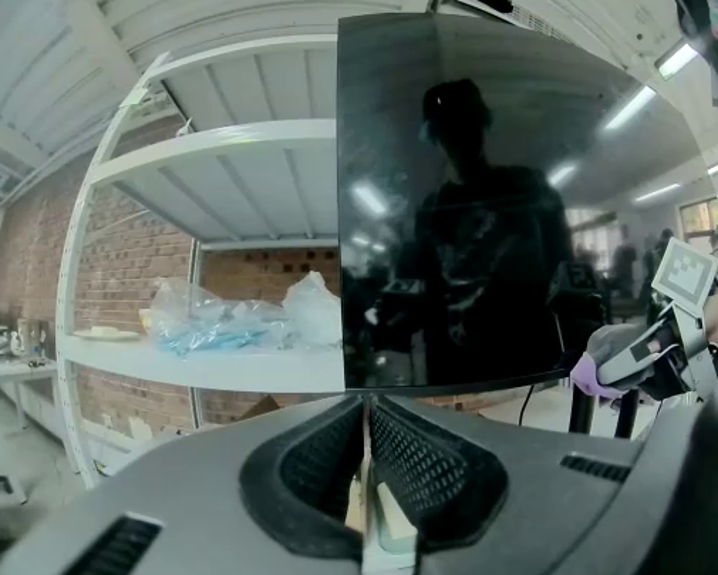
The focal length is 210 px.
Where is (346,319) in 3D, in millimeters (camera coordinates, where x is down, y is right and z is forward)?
(37, -15, 245)

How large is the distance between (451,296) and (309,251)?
876mm

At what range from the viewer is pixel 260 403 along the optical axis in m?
0.567

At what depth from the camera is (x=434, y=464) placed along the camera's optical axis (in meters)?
0.060

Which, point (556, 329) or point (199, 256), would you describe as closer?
point (556, 329)

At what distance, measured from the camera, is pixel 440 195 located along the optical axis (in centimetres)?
23.9

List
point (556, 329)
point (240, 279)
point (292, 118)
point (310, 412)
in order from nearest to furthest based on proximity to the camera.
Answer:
point (310, 412) → point (556, 329) → point (292, 118) → point (240, 279)

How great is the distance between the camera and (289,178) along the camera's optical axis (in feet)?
1.702

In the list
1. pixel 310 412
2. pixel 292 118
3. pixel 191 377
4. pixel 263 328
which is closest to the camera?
pixel 310 412

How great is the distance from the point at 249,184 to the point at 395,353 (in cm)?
58.0

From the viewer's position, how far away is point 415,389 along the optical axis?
0.755 ft

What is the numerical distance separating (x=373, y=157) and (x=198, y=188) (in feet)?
1.825

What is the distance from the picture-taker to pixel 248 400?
88.7 centimetres

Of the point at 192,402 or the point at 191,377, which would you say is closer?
the point at 191,377

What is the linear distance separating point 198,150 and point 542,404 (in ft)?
5.434

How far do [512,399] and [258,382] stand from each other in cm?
136.8

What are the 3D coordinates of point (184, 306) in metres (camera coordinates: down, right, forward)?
(0.030, -0.283, 0.293)

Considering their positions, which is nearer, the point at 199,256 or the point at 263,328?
the point at 263,328

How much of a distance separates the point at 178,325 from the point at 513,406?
4.583 feet

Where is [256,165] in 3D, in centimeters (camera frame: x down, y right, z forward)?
(-29.5, -25.0, 45.5)

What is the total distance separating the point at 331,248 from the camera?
3.373 feet

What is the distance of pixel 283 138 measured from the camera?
357mm

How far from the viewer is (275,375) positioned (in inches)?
10.85
